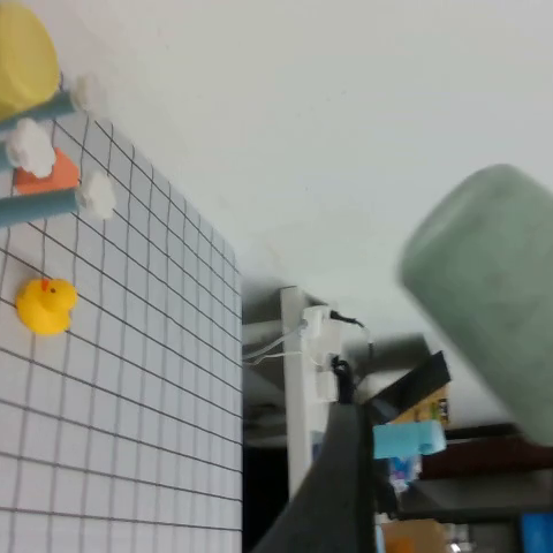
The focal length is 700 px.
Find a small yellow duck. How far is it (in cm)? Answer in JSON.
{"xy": [46, 300], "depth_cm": 54.1}
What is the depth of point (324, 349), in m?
1.28
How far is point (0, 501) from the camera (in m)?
0.49
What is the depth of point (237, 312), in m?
1.04
